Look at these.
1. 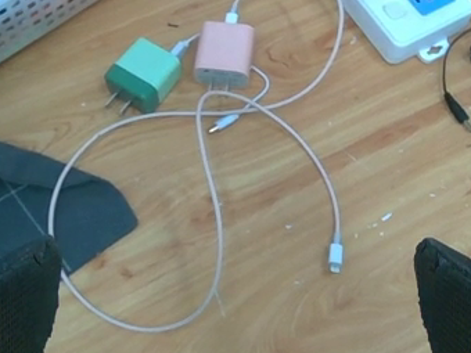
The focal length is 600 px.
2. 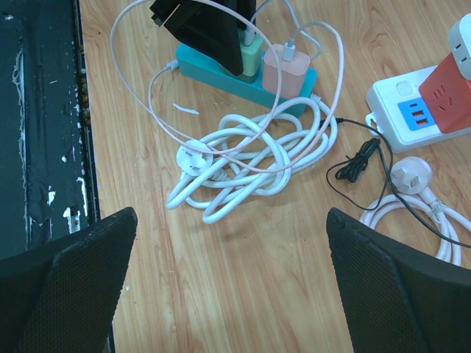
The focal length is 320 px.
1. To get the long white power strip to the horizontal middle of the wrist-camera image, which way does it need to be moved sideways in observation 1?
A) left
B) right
A
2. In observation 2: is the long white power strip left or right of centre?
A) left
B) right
B
